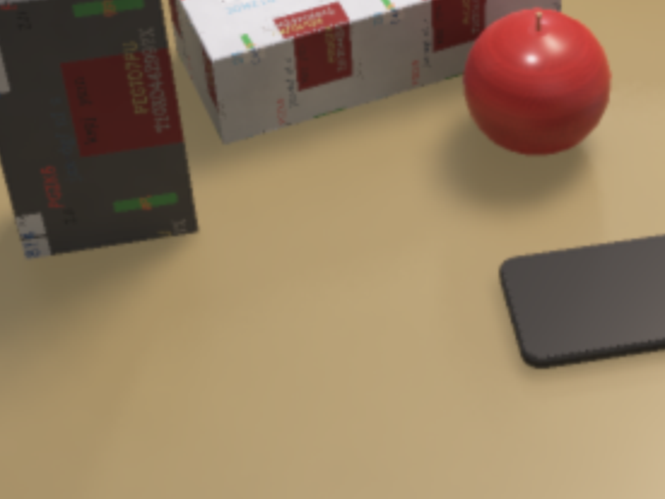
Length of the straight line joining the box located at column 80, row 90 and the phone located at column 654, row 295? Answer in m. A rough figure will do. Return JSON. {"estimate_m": 0.29}
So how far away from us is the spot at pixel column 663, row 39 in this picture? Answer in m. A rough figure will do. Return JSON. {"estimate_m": 1.05}
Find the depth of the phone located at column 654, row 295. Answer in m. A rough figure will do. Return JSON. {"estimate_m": 0.91}
